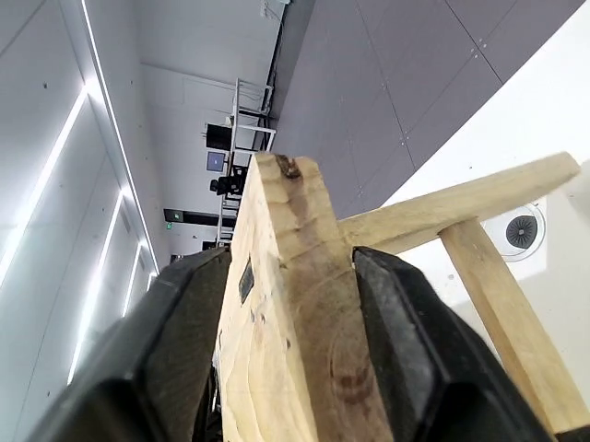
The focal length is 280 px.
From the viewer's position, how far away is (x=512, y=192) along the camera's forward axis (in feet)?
0.520

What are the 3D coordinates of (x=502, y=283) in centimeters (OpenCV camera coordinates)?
(11.2, 2.5, 15.0)

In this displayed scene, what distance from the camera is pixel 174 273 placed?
7.3 centimetres

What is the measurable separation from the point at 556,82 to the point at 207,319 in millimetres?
325

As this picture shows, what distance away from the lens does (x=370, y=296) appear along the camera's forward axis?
8.6 cm

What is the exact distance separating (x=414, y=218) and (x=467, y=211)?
34mm

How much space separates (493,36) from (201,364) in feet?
5.513

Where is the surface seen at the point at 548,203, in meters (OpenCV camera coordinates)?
(0.212, -0.028, 0.231)

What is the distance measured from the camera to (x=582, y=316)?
0.667ft

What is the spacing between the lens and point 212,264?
86mm

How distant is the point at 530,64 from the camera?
250 mm

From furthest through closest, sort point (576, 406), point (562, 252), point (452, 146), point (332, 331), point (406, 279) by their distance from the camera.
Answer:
point (452, 146), point (562, 252), point (576, 406), point (332, 331), point (406, 279)

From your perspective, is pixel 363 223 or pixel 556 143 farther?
pixel 556 143

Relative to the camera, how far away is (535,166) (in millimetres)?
169

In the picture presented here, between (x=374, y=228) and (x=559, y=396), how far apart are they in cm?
11.5

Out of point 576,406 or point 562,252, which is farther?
point 562,252

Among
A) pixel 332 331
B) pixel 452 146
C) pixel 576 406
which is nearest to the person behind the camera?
pixel 332 331

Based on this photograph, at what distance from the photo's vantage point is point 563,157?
6.85 inches

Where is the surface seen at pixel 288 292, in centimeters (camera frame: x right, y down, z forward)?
(-0.2, 1.9, 9.4)

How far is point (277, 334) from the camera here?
9.4 cm

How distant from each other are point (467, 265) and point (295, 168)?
109 millimetres

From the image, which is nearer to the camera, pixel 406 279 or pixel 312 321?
pixel 406 279

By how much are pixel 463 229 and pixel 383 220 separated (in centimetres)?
5.5
